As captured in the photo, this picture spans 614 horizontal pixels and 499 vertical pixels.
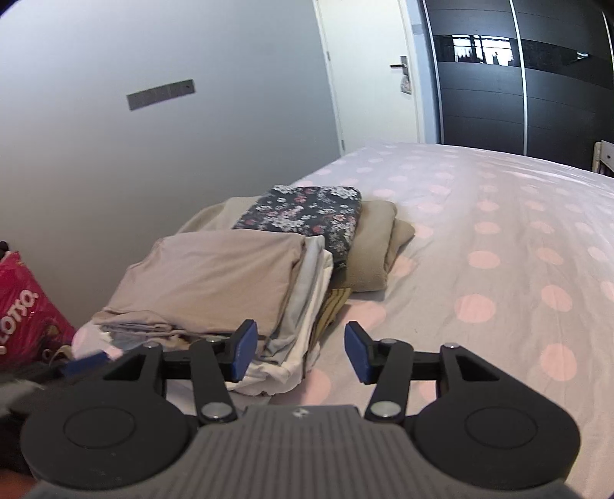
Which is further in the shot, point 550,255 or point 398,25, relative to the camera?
point 398,25

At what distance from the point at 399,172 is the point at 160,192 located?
1.191 metres

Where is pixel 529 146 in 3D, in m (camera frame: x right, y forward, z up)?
(1.932, 1.780, 0.991)

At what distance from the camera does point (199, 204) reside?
1593 millimetres

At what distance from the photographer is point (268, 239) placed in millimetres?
413

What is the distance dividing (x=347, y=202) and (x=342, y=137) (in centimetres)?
207.1

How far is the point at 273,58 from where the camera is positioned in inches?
65.06

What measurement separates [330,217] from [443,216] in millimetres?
347

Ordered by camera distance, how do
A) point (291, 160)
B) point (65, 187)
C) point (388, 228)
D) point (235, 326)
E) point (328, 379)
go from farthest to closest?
point (291, 160) > point (65, 187) > point (388, 228) > point (328, 379) > point (235, 326)

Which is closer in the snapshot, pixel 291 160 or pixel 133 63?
pixel 133 63

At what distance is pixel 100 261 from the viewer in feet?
3.941

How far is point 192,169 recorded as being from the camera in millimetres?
1495

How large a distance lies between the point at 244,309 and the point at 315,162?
213.2 centimetres

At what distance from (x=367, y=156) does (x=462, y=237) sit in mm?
850

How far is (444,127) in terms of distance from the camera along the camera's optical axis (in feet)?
7.321

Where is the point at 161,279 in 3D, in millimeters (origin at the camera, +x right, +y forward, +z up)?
(-205, 376, -26)

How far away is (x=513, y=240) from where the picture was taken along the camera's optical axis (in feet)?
1.764

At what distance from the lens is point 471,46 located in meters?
1.621

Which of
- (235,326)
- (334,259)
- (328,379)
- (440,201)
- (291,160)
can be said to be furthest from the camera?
(291,160)

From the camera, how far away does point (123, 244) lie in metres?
1.288

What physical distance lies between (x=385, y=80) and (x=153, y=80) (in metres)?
1.686

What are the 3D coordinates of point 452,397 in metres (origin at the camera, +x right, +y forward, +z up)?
(0.035, 0.057, -0.033)
